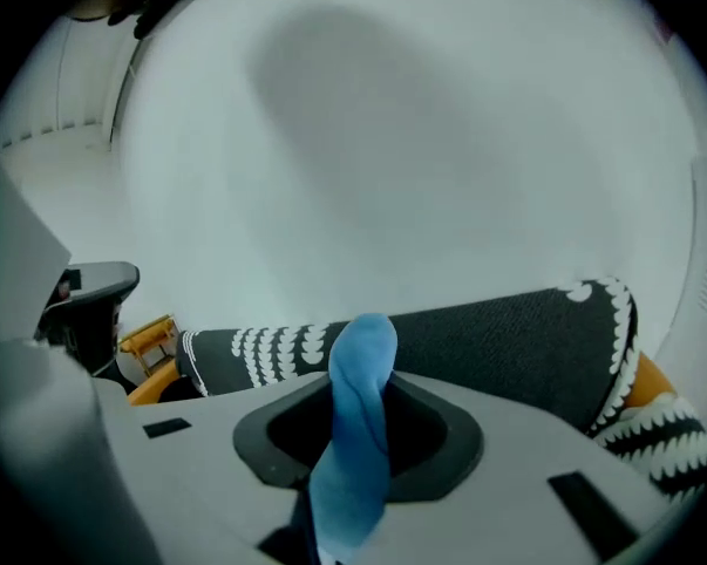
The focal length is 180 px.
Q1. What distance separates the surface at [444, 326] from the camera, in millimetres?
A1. about 198 millimetres

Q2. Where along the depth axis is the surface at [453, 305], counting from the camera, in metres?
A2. about 0.222 metres

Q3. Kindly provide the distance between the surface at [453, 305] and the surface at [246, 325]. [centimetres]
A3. about 46.4 centimetres

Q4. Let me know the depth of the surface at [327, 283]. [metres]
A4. about 0.287 metres

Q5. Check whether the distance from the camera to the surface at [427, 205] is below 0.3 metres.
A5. yes

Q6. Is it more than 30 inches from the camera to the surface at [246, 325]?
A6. no

